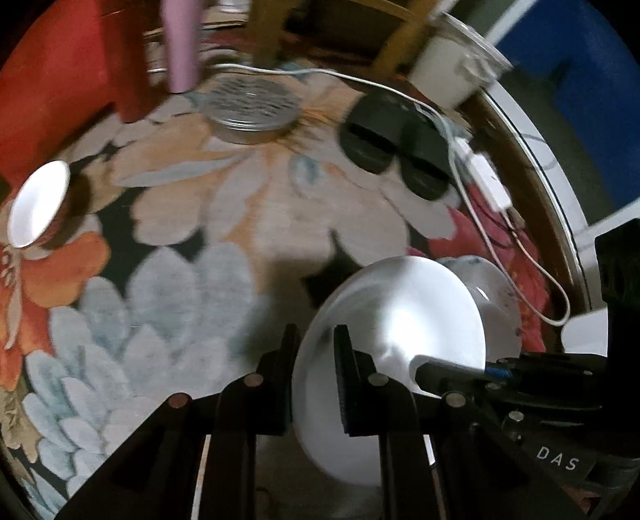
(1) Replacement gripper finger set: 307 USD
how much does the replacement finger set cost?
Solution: 307 USD
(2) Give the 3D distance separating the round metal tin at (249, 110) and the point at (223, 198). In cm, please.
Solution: 12.6
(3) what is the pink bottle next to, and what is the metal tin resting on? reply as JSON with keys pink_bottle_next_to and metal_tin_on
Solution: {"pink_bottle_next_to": "red bottle", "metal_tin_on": "floral mat"}
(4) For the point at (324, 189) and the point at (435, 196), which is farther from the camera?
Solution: point at (435, 196)
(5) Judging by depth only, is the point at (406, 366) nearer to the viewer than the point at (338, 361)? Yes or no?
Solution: No
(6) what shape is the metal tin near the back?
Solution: It's round and fairly flat.
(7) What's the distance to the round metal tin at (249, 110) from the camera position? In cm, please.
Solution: 27.8
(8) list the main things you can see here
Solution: bowls, round tin, black slippers, power strip, bottles, floral mat, gripper
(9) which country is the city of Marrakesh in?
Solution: Morocco
